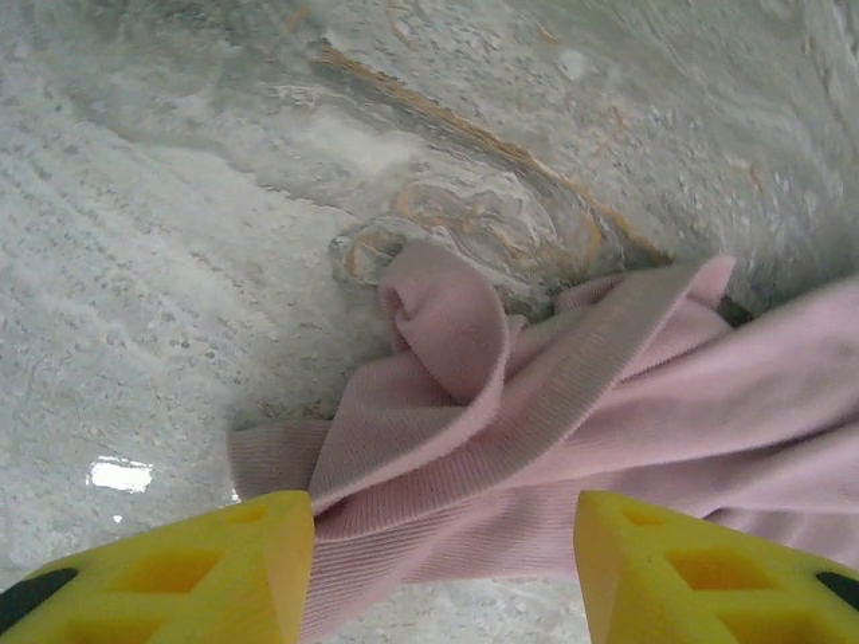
Measured from the fingertips, the ribbed pink fabric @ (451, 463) is 0.06 m away.
